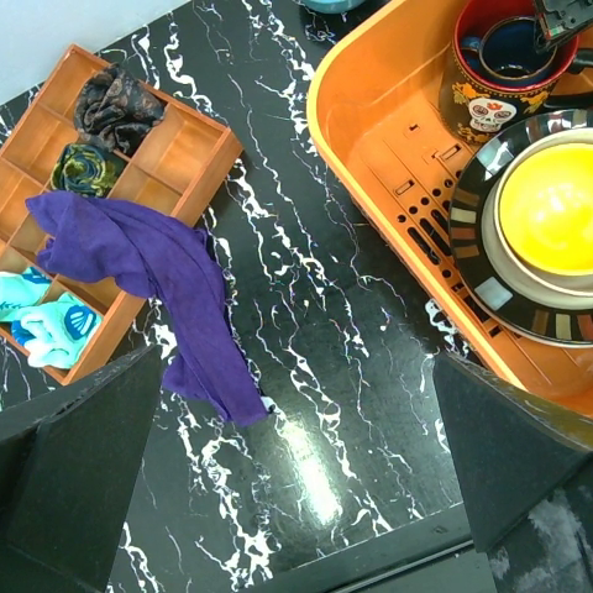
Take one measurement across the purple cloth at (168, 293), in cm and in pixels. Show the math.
Real size ≈ 28.5 cm
Edge pixels: (64, 191), (248, 371)
Size in pixels = sqrt((248 - 64)^2 + (371 - 191)^2) = 257 px
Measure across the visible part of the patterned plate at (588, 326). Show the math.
Real size ≈ 22.0 cm
Edge pixels: (573, 110), (573, 345)
Size in pixels = 345 - 110 = 235 px
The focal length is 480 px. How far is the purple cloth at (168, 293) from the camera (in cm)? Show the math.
Depth = focal length * real size / size in pixels = 480 * 28.5 / 257 = 53.2 cm
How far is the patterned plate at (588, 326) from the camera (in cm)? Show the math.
Depth = focal length * real size / size in pixels = 480 * 22.0 / 235 = 44.9 cm
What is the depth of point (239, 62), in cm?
61.4
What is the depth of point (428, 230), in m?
0.520
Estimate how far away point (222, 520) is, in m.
0.532
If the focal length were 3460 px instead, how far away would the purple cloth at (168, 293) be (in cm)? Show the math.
Depth = focal length * real size / size in pixels = 3460 * 28.5 / 257 = 383.7 cm
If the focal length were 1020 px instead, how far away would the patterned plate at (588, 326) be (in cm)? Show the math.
Depth = focal length * real size / size in pixels = 1020 * 22.0 / 235 = 95.5 cm
